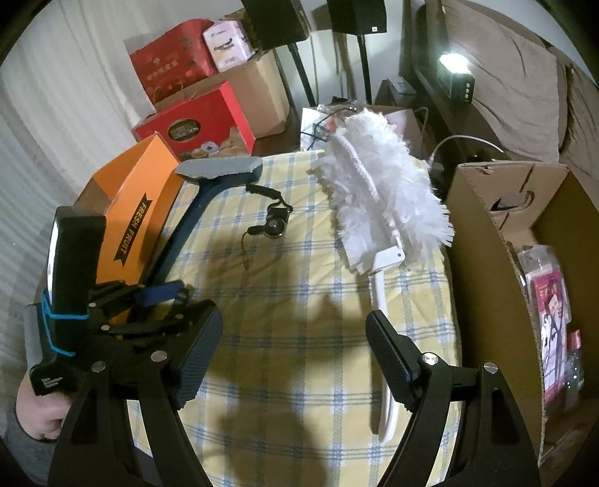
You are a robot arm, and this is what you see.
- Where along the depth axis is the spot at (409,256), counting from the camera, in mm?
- The depth is 161 mm.
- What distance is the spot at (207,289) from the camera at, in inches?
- The depth is 8.8 in.
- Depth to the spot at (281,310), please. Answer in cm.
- About 19.2 cm.
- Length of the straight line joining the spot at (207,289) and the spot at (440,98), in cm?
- Roughly 58.9 cm in a straight line.
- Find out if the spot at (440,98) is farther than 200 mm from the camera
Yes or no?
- Yes
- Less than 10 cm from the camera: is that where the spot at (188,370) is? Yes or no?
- Yes
